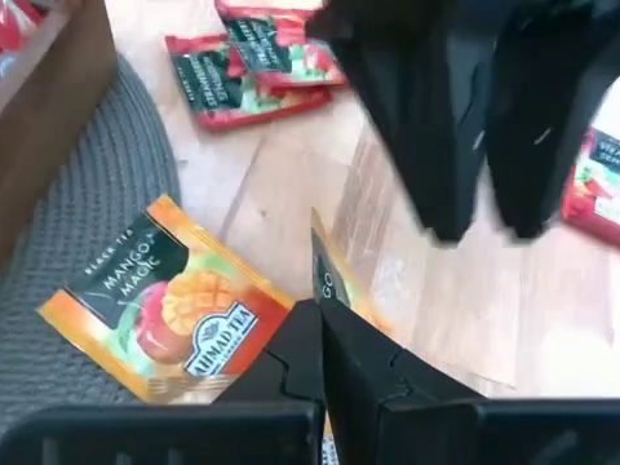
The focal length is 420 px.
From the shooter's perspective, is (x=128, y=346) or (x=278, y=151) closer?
(x=128, y=346)

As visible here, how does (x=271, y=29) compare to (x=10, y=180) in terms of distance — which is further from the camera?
(x=271, y=29)

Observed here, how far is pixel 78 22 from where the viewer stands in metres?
0.16

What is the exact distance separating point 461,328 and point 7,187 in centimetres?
19.2

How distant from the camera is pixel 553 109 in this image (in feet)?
0.44

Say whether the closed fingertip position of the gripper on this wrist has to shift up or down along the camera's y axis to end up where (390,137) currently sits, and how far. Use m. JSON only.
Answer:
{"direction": "up", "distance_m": 0.048}

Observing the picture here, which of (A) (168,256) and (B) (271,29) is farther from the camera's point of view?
(B) (271,29)

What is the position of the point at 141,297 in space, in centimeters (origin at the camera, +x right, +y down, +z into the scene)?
(-6.5, 2.5, 15.7)

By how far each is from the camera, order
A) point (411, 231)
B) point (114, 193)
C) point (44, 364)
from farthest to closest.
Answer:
point (411, 231), point (114, 193), point (44, 364)

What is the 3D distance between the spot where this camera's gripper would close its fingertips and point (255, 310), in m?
0.06

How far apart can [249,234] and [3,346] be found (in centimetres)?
10.3

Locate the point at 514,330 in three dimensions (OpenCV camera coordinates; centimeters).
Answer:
(9.1, 4.4, 19.5)

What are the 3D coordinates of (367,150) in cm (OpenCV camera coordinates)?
(2.9, -4.3, 22.2)

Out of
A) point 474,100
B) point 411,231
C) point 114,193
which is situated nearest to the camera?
point 474,100

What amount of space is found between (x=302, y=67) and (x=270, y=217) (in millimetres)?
88

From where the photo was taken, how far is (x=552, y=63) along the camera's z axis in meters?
0.14

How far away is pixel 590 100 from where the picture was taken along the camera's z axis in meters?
0.13

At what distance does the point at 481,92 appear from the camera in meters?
0.12

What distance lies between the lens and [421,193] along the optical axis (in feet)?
0.41

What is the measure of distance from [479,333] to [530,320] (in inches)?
1.09

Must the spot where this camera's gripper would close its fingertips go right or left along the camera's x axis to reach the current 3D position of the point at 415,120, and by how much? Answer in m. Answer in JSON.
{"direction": "right", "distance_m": 0.028}

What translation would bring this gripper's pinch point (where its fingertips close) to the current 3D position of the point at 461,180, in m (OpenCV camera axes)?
(0.040, -0.034, 0.007)

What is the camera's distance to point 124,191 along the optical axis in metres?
0.18

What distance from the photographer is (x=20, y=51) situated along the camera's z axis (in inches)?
5.54

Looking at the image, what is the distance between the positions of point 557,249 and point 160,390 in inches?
7.84

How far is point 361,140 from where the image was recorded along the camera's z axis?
224 mm

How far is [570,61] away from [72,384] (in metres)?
0.20
